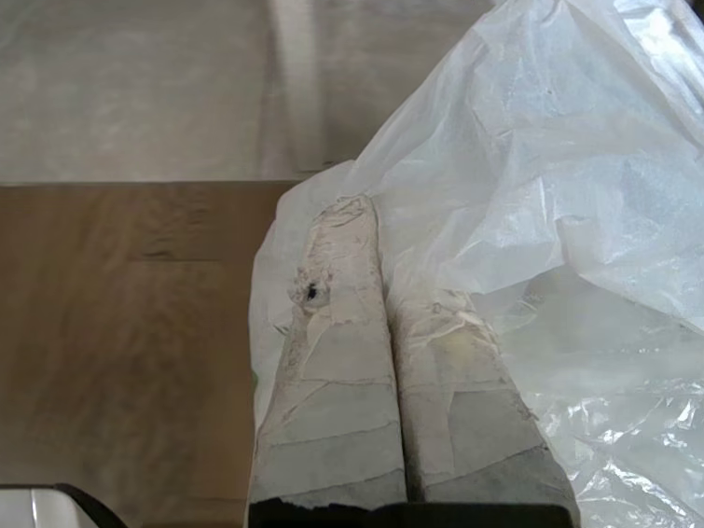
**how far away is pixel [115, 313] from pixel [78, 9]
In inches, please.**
~25.8 in.

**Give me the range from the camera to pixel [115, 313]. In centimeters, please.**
~79.2 cm.

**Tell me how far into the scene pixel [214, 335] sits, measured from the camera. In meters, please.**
~0.778 m.

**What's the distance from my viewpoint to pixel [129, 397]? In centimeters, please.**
~73.7 cm.

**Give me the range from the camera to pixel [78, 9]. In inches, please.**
~43.1 in.

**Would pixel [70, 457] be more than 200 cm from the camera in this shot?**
Nope.

